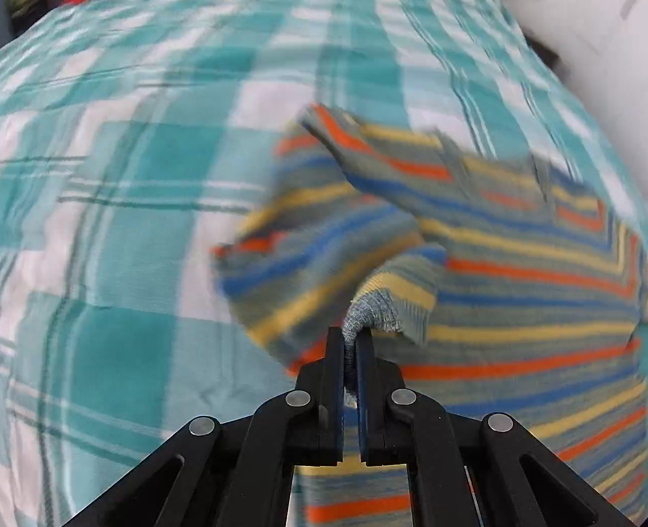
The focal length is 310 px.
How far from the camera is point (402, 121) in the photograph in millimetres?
276

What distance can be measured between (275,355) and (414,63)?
0.380m

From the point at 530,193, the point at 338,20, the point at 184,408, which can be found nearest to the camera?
the point at 184,408

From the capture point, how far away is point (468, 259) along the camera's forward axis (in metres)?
0.213

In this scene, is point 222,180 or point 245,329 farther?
point 222,180

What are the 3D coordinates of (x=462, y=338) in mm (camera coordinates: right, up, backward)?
(90, -50, -184)

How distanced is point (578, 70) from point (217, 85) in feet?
6.127

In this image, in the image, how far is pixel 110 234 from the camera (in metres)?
0.179

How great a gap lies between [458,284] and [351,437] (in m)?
0.125

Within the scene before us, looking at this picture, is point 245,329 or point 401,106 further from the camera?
point 401,106

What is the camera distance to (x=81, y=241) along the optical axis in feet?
0.565

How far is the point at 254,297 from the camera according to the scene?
0.162 m

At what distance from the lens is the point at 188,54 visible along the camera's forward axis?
28.4 cm

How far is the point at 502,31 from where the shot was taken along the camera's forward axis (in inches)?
26.73

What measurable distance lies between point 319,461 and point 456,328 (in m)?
0.151

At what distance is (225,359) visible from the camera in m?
0.165

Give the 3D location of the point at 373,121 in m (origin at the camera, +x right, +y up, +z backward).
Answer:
(0.045, 0.133, -0.267)

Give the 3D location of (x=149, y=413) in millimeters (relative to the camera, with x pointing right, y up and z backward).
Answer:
(-100, -85, -140)

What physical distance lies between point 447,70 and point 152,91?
368 millimetres

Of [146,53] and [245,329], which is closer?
[245,329]

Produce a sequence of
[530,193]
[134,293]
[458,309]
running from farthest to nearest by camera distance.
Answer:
[530,193] → [458,309] → [134,293]

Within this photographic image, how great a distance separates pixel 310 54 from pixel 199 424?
37.0cm

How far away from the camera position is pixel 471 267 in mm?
210
